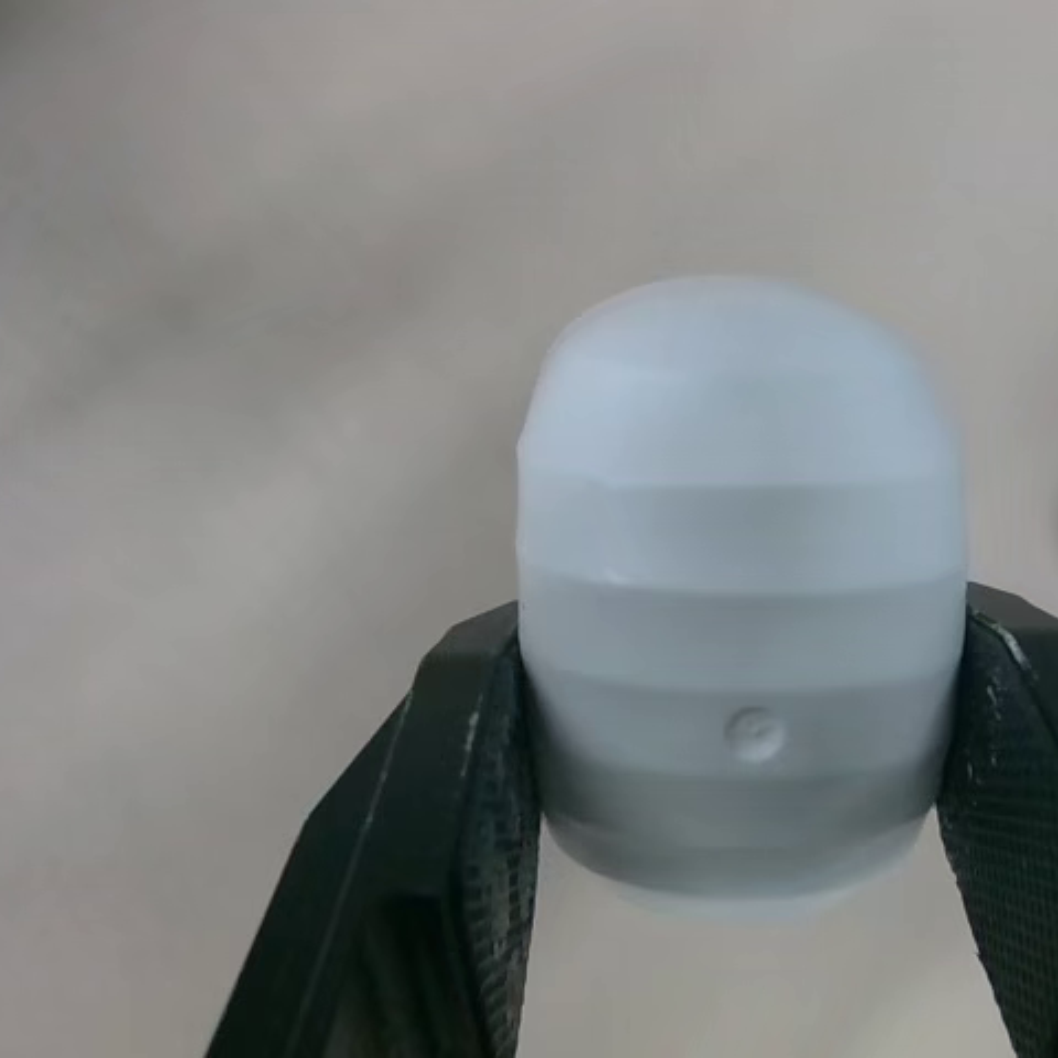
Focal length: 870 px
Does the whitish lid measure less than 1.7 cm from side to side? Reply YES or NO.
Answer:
NO.
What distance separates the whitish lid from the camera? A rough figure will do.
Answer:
7 cm.
